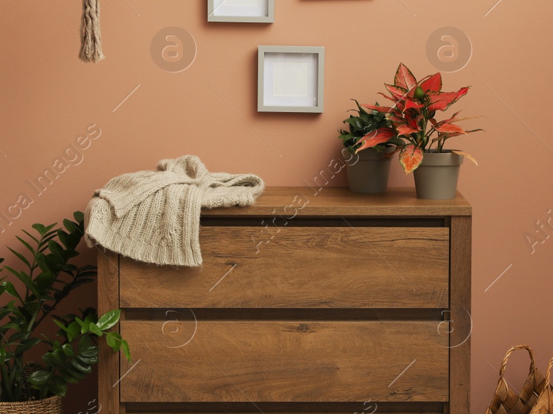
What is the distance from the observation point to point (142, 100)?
240 cm

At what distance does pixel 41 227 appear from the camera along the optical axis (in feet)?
7.36

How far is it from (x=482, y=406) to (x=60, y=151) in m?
1.47

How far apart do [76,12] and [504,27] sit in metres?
1.25

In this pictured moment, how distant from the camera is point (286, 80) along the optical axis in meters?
2.37

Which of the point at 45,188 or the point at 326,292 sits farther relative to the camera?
the point at 45,188

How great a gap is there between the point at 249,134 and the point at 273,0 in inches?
15.5

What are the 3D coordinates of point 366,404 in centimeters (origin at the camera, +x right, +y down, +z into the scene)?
(23, 50, 207)

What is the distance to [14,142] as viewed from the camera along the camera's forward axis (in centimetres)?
242

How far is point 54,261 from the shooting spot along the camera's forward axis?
221cm

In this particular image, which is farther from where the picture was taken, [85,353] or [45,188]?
[45,188]

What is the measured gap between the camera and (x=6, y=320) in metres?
2.50

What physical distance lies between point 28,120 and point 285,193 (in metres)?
0.80

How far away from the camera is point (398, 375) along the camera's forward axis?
205 cm

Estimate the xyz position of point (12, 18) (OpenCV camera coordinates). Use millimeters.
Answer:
(-765, -546, 2384)

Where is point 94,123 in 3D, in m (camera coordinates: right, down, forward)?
(-0.53, -0.25, 2.41)

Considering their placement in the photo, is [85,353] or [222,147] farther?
[222,147]

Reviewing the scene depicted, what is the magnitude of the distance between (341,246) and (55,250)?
2.54 feet

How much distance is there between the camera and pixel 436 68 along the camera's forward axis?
7.73 ft

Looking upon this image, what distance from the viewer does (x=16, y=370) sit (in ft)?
7.06

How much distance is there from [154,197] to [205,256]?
0.63 feet
